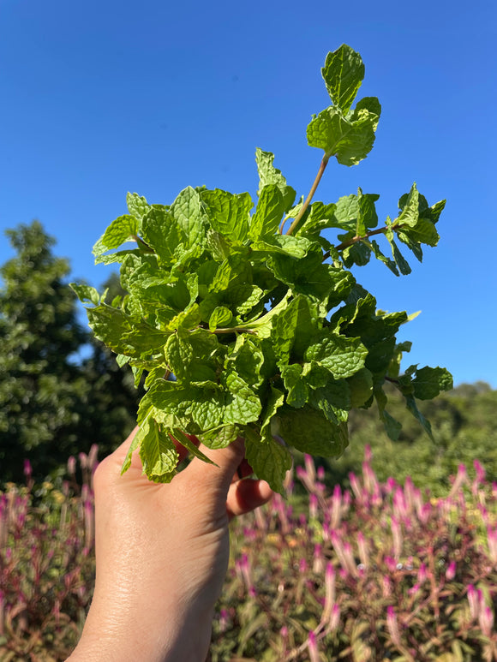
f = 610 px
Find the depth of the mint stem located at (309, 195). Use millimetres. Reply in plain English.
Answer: In camera coordinates, the mint stem located at (309, 195) has a depth of 375 millimetres.
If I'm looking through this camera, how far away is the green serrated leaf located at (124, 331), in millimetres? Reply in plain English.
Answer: The camera is separated from the green serrated leaf located at (124, 331) by 352 millimetres.
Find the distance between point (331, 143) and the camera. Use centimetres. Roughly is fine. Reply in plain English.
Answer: From the lens, point (331, 143) is about 36 centimetres away.
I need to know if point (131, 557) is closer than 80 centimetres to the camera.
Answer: Yes.
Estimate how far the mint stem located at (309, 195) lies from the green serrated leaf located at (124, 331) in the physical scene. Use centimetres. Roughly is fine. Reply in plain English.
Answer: The estimated distance from the mint stem located at (309, 195) to the green serrated leaf located at (124, 331) is 14 centimetres.
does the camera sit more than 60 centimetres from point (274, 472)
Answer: No.
